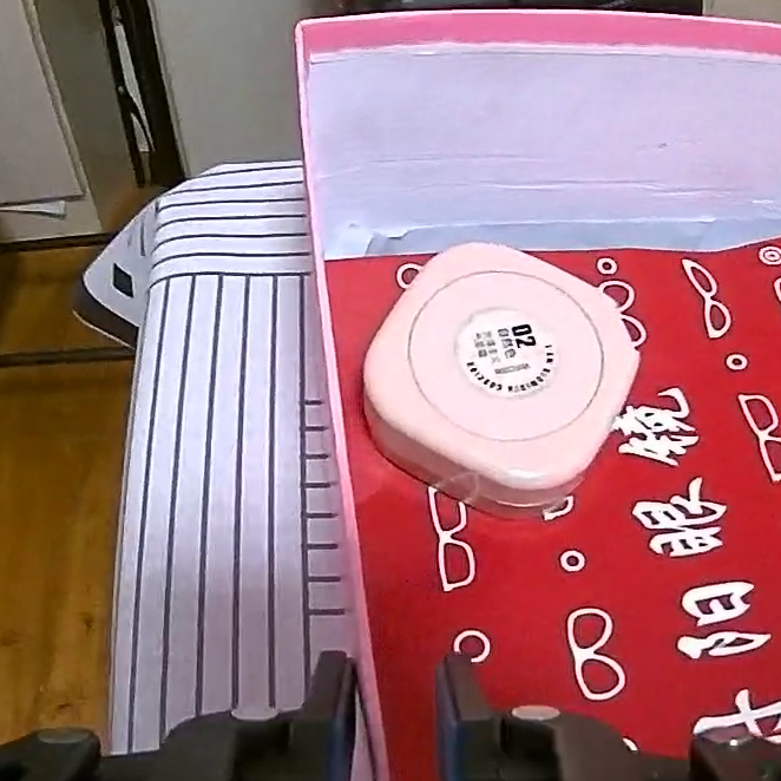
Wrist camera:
Determine the distance from the pink box at (543, 131) to the pink round compact at (497, 371). [millimeters] A rough figure will do.
Answer: That's roughly 90 millimeters.
Find the true width of the pink round compact at (497, 371). [millimeters] A rough figure will do.
Answer: I'd say 72 millimeters.
